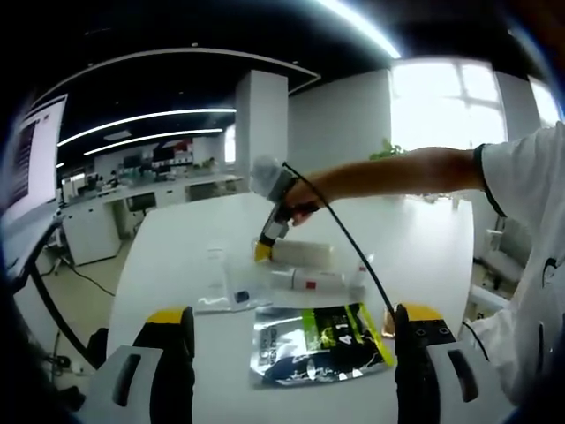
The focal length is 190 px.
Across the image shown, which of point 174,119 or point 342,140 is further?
point 174,119

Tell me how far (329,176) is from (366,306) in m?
0.20

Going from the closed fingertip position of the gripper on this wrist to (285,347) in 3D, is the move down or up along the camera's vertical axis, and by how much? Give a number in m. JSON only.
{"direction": "down", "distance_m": 0.089}

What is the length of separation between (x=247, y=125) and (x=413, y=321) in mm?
3051

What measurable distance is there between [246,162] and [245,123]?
26.05 inches

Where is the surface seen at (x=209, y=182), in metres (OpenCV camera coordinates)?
(-1.123, -0.562, 2.385)

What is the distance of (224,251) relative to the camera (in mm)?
401

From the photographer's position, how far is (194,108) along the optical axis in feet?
11.33

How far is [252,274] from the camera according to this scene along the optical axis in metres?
0.32

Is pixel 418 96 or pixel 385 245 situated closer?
pixel 385 245

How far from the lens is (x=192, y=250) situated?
0.40 meters

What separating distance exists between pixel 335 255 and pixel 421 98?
2.73 meters

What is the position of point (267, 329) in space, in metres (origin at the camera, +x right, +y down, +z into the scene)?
(-0.028, 0.130, 0.201)

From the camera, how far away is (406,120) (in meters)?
1.94

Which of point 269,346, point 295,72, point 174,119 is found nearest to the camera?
point 269,346

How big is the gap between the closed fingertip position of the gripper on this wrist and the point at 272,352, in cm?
10.3

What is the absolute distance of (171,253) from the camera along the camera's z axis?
1.236 ft

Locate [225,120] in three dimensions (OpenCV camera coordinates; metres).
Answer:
(-1.771, -2.782, 4.327)

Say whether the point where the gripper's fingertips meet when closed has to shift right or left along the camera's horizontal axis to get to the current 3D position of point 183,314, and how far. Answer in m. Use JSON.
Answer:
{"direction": "left", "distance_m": 0.059}

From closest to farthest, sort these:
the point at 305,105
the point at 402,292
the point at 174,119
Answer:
1. the point at 402,292
2. the point at 305,105
3. the point at 174,119

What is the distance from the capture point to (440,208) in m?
0.83

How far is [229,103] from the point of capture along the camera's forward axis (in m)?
3.66

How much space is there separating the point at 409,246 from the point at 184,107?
4.95 meters

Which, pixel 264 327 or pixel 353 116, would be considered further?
pixel 353 116

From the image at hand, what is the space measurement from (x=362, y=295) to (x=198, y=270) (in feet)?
0.97

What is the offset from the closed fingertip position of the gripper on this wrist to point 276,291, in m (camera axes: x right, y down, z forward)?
(-0.019, 0.056, 0.154)

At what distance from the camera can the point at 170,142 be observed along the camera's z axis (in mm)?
3865
